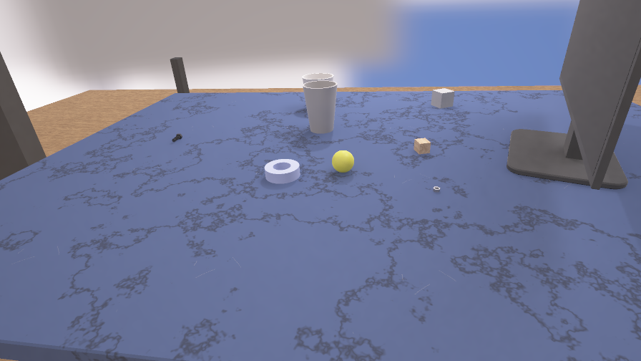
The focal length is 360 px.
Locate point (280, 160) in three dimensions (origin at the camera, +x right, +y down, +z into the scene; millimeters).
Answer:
(-73, -36, 653)

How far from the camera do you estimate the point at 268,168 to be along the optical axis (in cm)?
62.6

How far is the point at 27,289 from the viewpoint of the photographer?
41.2 cm

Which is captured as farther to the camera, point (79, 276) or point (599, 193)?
point (599, 193)

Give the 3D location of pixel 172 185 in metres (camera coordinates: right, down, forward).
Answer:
(-0.262, 0.008, 0.628)

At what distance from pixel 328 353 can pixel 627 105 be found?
37.6cm

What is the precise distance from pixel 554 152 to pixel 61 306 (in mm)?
784

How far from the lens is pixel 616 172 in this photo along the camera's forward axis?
22.74 inches

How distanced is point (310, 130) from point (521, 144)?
1.452 feet

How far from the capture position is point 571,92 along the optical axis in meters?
0.646

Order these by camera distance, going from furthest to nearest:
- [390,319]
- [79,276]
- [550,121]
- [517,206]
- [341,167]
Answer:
1. [550,121]
2. [341,167]
3. [517,206]
4. [79,276]
5. [390,319]

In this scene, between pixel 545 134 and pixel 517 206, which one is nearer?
pixel 517 206

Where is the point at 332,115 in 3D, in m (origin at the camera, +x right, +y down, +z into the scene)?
(0.027, -0.148, 0.814)

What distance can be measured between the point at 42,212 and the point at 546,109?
3.615ft

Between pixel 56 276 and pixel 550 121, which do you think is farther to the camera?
pixel 550 121

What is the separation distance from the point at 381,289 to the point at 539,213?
276 millimetres

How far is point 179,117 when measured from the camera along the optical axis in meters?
0.986

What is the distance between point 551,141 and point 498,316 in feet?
1.629

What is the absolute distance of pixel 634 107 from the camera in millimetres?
892

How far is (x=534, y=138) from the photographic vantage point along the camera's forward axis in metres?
0.717

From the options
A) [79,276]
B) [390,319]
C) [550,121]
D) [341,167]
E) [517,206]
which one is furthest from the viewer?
[550,121]

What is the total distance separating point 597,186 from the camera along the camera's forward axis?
394mm

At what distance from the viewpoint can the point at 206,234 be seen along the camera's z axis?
491 millimetres
